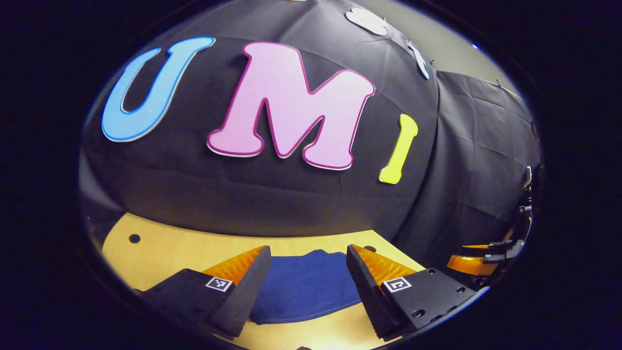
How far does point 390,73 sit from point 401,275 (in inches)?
24.61

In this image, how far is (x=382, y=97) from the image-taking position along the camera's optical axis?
40.3 centimetres

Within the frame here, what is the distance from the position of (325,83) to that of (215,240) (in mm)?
640

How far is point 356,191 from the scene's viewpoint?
51.5cm

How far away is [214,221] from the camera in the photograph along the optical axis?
1.346 ft

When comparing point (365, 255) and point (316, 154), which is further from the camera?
point (316, 154)

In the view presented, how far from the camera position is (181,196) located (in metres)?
0.333

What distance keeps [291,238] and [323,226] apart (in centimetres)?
13.0

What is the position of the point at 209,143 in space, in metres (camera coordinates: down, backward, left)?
(-0.090, -0.298, 0.233)

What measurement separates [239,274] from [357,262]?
93mm

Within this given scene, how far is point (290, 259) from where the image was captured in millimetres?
426

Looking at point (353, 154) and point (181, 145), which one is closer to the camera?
point (181, 145)

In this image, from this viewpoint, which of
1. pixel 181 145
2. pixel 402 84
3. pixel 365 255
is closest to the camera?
pixel 365 255

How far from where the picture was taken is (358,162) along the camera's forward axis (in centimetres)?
45.9

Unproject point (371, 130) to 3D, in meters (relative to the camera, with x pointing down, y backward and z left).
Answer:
(-0.166, -0.429, -0.186)

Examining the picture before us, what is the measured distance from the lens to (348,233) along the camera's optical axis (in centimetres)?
63.5

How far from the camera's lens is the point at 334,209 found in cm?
52.8

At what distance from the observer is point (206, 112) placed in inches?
10.49

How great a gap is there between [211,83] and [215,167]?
9.40 inches

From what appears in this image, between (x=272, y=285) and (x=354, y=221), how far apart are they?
416 millimetres

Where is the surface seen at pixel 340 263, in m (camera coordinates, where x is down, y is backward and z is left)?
(0.325, -0.443, -0.100)

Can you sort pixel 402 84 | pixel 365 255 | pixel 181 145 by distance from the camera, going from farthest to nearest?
pixel 402 84, pixel 181 145, pixel 365 255

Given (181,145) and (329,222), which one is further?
(329,222)
